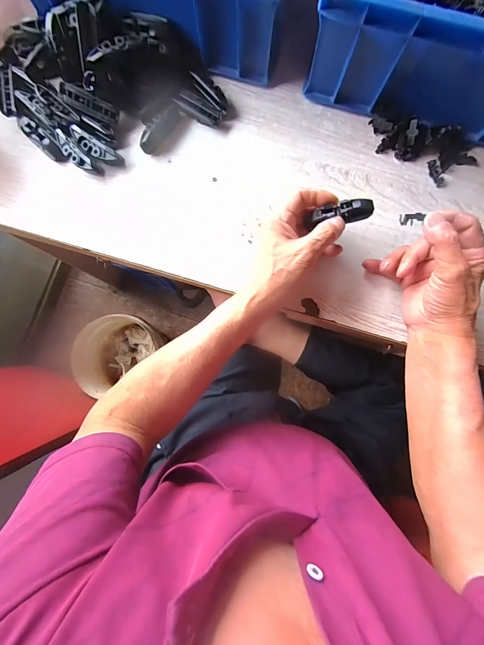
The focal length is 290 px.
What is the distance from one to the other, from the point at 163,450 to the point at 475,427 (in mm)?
404

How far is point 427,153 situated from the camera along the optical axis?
383 millimetres

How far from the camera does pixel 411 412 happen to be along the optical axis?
326mm

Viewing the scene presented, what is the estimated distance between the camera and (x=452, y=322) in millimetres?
284

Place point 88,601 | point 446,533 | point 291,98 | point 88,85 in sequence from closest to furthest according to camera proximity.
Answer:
point 88,601 < point 446,533 < point 88,85 < point 291,98

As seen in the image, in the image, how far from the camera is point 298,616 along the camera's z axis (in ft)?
0.568

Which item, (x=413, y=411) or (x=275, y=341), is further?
(x=275, y=341)

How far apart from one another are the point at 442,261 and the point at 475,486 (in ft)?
0.691

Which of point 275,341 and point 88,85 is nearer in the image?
point 88,85

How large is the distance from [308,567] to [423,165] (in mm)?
467

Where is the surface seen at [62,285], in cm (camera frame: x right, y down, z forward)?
(-70.0, -14.3, 112.1)

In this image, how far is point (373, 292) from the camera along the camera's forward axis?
0.368 m

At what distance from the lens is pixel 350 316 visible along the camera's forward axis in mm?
368

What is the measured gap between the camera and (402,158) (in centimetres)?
38.2

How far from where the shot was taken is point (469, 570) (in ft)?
0.827

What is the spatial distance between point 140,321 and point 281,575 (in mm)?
791

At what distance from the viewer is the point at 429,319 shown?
0.978 feet

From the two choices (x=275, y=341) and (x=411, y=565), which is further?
(x=275, y=341)

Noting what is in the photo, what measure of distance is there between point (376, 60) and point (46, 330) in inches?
50.85

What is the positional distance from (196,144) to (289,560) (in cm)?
46.1

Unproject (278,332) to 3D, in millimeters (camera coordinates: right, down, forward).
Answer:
(68, 20, 540)

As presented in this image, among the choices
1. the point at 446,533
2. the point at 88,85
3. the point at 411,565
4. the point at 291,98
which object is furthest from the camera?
the point at 291,98

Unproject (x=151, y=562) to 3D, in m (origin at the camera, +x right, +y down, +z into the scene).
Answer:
(-0.060, 0.159, 0.190)
